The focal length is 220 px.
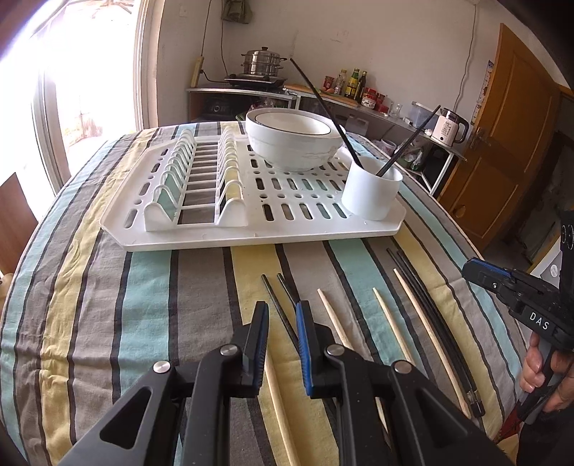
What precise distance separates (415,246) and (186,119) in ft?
5.183

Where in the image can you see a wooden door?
(502, 143)

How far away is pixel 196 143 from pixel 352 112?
1407 millimetres

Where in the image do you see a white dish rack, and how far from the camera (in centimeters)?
[201,233], 20.4 centimeters

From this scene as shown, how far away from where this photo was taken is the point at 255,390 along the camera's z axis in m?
0.068

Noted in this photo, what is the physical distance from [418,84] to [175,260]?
183.8 cm

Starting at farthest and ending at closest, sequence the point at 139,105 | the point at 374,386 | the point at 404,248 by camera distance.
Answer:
the point at 139,105 > the point at 404,248 > the point at 374,386

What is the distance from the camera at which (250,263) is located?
7.99 inches

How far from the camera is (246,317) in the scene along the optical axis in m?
0.167

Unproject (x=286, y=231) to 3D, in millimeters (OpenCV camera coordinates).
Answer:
(2, -20, 225)

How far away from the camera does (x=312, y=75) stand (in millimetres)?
1234

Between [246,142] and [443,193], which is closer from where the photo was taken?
[246,142]

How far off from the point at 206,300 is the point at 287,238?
9.5cm

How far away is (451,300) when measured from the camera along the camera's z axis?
0.212 m

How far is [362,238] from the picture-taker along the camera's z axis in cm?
25.5

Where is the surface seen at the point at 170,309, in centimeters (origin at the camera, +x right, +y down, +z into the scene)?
(-9.2, 4.7, 15.7)

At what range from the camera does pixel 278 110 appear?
0.334 metres

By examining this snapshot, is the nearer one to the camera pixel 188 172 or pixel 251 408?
pixel 251 408

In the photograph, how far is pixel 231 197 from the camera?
0.721 ft

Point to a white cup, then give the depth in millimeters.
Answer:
(371, 192), 237 millimeters

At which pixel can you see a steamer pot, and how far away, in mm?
(264, 63), 1014 mm
